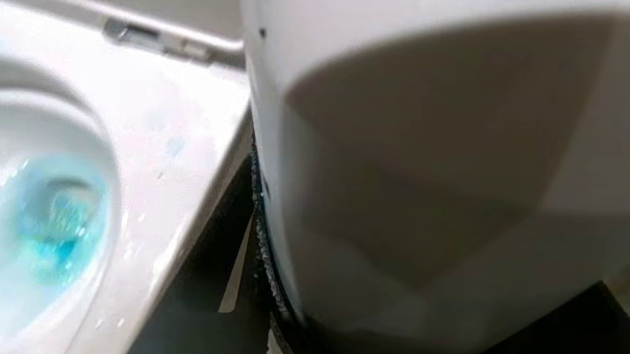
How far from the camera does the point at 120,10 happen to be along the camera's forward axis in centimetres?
42.9

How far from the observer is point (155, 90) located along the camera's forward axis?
457 millimetres

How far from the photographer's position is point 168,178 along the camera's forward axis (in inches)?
17.32

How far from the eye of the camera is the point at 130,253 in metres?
0.426

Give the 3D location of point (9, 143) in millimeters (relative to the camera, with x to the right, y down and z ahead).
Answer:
(-329, -36, 569)

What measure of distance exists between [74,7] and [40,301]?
0.312 meters

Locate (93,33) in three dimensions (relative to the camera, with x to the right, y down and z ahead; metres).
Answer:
(-0.195, -0.127, 0.468)

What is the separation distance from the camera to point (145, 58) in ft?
1.521

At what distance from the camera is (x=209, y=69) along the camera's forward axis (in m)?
0.462

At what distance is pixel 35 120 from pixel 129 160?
0.172 m

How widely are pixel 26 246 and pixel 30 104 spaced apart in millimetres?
170

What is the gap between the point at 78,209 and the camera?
2.062ft

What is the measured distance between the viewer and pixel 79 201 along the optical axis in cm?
63.2

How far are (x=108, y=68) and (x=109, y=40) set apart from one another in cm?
2.6

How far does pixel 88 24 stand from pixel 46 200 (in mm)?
251

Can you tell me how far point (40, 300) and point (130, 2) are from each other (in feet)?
1.117

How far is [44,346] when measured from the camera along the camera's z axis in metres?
0.525

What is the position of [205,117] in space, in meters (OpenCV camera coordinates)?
(-0.094, -0.051, 0.452)
